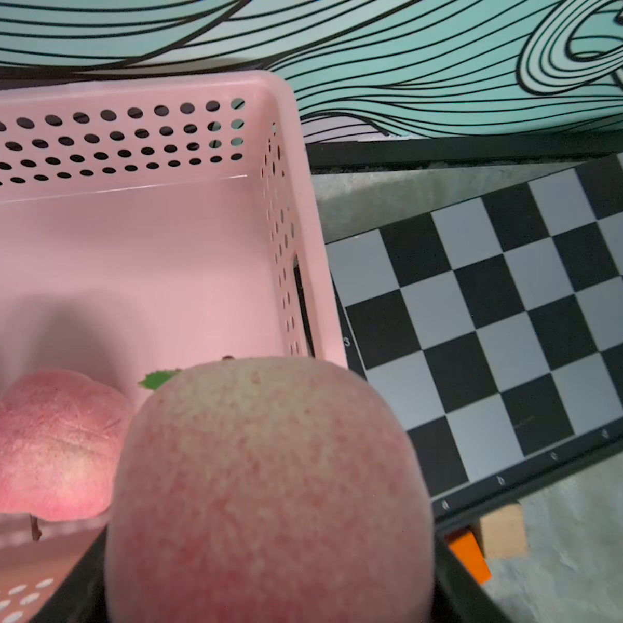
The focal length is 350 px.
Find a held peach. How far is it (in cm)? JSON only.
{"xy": [268, 485], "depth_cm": 6.0}
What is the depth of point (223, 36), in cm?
20.8
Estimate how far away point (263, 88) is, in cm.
19.4
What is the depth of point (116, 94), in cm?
18.7
